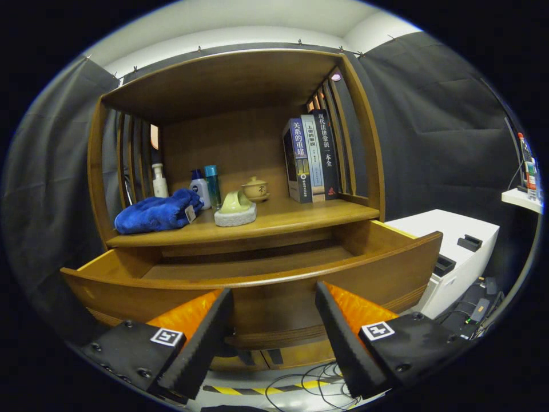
What's the as-the-crow-flies distance from the countertop at pixel (300, 220) to the white pump bottle at pixel (160, 181)? (in cm)
47.5 cm
Say the depth of the countertop at pixel (300, 220). (in cm)
31.9 cm
What depth would a depth sensor at the camera report for the lidded cup at pixel (255, 188)? (in cm)
56.8 cm
